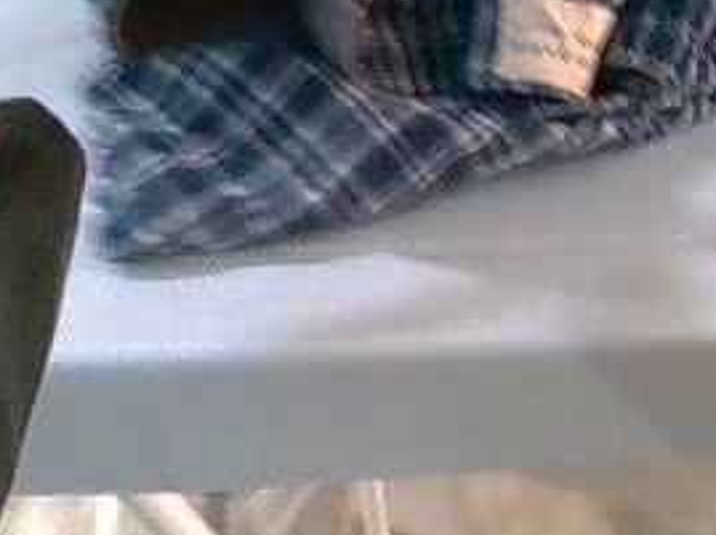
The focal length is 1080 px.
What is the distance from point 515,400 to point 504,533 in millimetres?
887

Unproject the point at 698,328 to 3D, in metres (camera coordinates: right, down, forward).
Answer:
(0.071, 0.012, 0.234)

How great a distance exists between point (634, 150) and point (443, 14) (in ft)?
0.203

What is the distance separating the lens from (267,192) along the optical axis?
0.778 feet

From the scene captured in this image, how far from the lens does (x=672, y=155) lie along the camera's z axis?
0.284 metres

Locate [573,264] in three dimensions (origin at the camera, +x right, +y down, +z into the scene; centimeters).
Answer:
(4.8, -0.1, 24.7)

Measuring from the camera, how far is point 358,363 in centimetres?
22.3

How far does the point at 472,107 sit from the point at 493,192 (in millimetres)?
22

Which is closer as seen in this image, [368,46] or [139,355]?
[139,355]

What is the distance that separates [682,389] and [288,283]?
8.7 cm

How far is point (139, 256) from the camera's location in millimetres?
237

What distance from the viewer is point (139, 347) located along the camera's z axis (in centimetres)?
22.0

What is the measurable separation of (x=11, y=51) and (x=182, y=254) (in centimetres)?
10.7

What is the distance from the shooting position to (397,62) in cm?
27.9

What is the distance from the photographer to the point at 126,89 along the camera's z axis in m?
0.264

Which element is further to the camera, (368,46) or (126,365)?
(368,46)

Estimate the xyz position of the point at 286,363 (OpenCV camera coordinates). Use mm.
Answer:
(-15, 19, 221)

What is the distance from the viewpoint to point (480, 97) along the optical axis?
27.0cm

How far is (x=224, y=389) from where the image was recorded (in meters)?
0.221

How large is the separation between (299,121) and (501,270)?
0.183 feet
